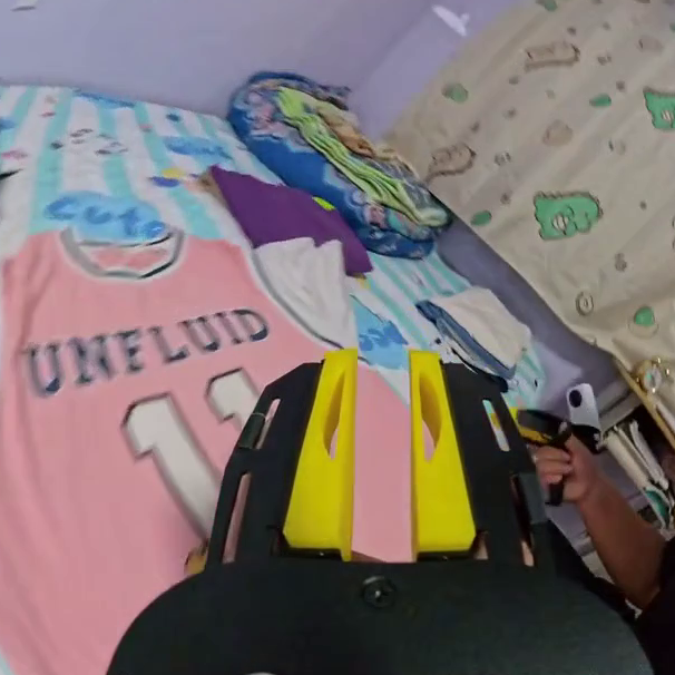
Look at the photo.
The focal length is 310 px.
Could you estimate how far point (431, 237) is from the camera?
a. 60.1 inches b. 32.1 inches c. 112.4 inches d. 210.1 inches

a.

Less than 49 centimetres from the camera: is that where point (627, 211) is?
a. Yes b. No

b.

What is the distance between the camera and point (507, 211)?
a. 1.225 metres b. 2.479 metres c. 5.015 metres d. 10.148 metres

a.

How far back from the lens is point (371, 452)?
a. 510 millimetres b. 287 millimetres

a.

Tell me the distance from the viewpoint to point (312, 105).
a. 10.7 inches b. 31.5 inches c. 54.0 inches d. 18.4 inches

c.

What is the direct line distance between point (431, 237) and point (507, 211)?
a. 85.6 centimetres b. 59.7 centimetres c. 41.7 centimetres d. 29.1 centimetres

c.

